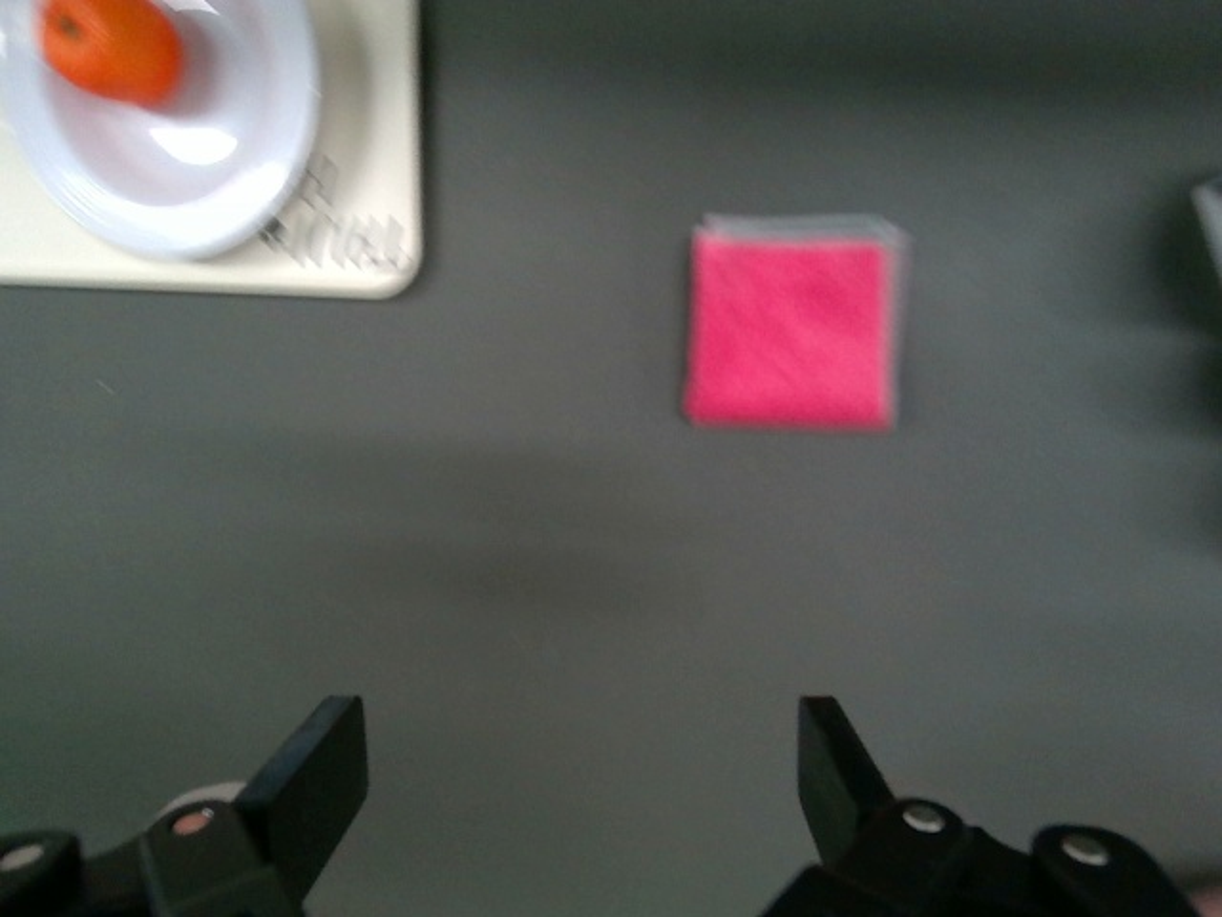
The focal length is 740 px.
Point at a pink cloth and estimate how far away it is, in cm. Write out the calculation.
Position in the image: (793, 325)
Edge pixels: (690, 317), (902, 325)
Span in the image = √((902 − 690)² + (325 − 317)²) = 212 px
Physical span ≈ 13.0 cm
Distance = focal length × physical span / span in the image = 740 × 13.0 / 212 = 45.4 cm
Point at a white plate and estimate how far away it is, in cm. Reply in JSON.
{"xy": [210, 151], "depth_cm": 49.3}
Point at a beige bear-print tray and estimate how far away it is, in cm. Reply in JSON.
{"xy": [231, 258], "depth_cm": 50.5}
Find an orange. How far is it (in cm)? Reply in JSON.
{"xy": [117, 48], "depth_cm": 43.2}
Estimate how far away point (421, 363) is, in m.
0.500
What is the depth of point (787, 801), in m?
0.524
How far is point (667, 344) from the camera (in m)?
0.473
